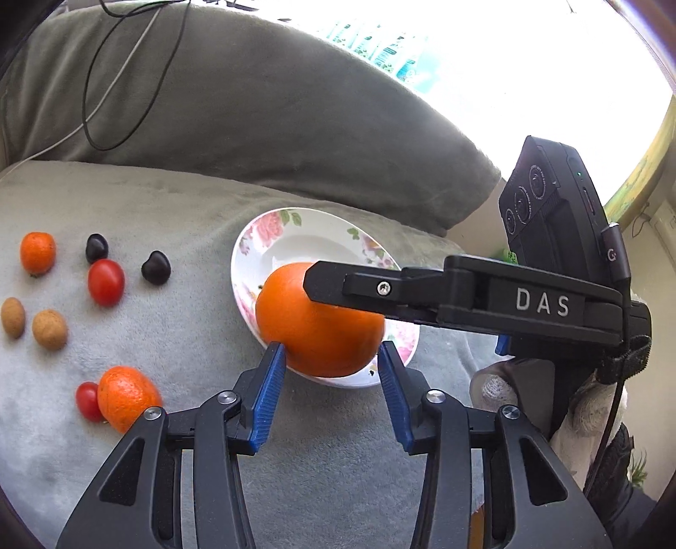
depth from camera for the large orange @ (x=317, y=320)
11.1cm

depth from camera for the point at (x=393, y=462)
16.3cm

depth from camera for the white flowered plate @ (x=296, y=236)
24.5cm

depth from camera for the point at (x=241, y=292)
16.5cm

